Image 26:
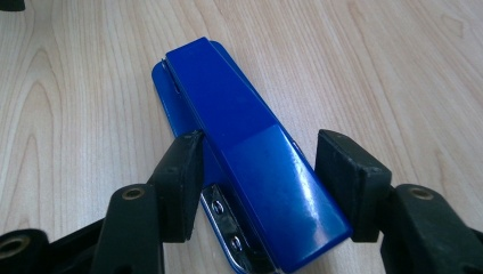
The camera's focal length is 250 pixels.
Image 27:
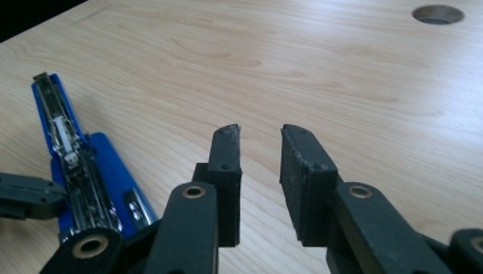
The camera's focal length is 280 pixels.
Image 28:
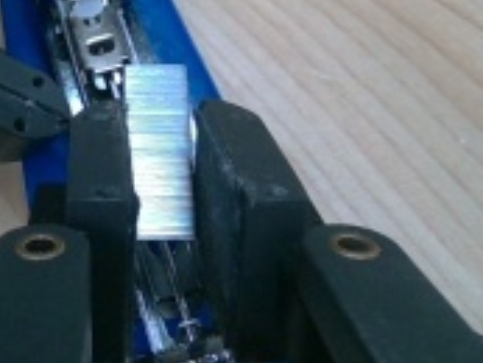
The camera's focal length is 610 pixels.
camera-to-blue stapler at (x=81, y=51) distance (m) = 0.139
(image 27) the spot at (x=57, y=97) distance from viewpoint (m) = 0.245
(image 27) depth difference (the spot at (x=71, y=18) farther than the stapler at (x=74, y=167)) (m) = 0.279
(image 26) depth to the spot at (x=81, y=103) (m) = 0.156
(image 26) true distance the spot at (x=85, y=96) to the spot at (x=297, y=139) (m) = 0.136
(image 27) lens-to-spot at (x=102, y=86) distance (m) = 0.314
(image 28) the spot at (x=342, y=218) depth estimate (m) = 0.161
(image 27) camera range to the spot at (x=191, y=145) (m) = 0.233
